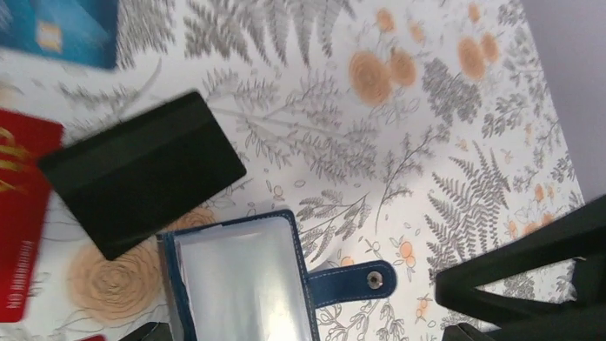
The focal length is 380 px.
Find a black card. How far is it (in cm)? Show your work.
Position in the image: (148, 169)
Endpoints: (72, 212), (216, 121)
Size in the image = √((216 − 72)² + (212 − 121)²) = 170 px
Physical size ≈ 8.4 cm
Depth = focal length × physical size / size in the image = 380 × 8.4 / 170 = 18.8 cm
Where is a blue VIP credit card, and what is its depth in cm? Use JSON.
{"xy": [63, 30], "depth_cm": 17.0}
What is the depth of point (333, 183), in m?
0.248
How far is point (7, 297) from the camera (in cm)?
14.8
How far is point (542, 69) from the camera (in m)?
0.449
